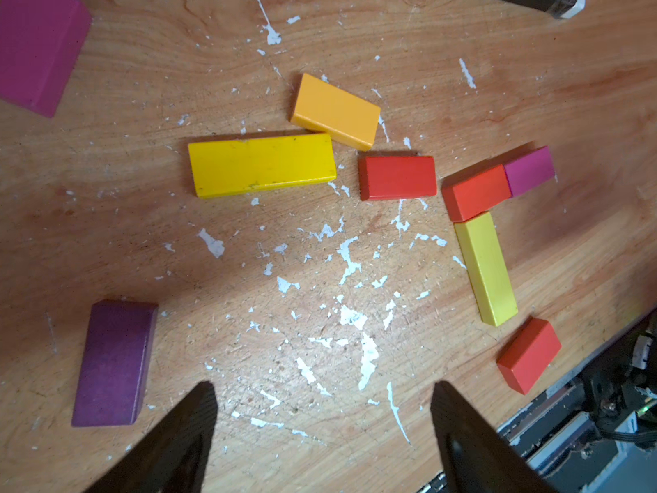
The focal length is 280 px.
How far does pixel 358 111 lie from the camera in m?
0.192

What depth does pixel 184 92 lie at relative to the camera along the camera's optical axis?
0.168 metres

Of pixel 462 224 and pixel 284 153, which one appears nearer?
pixel 284 153

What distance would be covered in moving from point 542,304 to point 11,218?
0.407 metres

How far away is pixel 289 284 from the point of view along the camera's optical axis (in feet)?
0.630

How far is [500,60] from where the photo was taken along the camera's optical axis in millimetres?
258

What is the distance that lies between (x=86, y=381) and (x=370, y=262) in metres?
0.182

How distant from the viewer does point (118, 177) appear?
6.18 inches

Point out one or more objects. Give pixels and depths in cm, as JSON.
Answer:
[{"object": "orange block", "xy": [335, 111], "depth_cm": 18.7}, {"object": "long yellow block", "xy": [261, 165], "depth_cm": 17.1}, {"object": "magenta block", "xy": [29, 56], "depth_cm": 13.1}, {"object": "red block", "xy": [396, 177], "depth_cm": 20.4}, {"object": "purple block", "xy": [113, 362], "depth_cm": 14.6}]

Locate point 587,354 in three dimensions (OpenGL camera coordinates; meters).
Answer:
(0.273, -0.106, -0.300)

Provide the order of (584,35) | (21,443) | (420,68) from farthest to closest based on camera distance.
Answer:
(584,35), (420,68), (21,443)

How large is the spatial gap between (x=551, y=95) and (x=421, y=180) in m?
0.196

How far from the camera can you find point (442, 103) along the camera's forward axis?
0.235 m

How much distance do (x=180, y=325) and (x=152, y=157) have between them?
9.8 centimetres

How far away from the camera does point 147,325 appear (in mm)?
151

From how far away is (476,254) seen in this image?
23.1cm

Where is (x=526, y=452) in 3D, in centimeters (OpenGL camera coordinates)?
(19.0, -18.5, -27.5)

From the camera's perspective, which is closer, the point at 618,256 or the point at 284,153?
the point at 284,153
